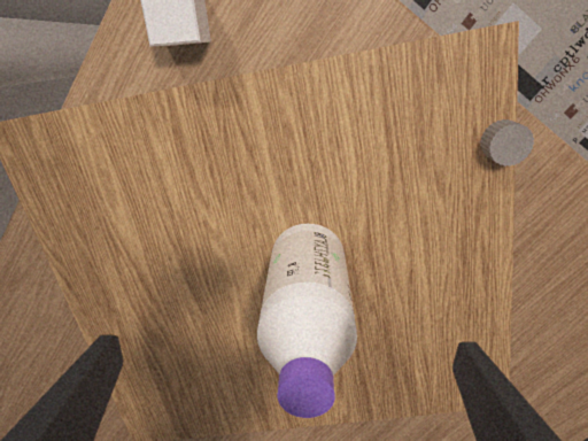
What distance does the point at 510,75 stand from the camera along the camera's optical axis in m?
0.292

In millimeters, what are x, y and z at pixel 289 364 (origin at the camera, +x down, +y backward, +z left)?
(77, -220, 2)

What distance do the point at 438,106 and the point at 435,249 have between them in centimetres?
11.9

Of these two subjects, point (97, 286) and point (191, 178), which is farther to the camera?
point (97, 286)

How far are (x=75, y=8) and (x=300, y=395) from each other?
88.9 cm

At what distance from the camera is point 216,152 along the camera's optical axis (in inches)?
12.70

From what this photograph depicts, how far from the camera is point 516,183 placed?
324 mm

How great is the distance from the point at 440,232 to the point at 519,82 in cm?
95.8

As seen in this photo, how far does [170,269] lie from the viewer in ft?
1.202

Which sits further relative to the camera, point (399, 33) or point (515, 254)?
point (515, 254)

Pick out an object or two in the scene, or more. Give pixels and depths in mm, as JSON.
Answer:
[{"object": "bottle", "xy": [307, 318], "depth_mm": 237}, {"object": "cube", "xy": [176, 22], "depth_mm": 257}, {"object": "cap", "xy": [507, 142], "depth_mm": 293}]

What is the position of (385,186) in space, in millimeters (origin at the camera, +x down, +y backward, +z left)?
(-27, -328, -73)

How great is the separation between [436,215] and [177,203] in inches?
8.40

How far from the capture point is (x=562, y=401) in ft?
1.345

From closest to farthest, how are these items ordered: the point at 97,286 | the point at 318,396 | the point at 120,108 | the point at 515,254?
the point at 318,396
the point at 120,108
the point at 515,254
the point at 97,286

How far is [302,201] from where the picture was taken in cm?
33.6

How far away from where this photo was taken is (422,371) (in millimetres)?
401

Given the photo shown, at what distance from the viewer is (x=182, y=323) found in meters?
0.389
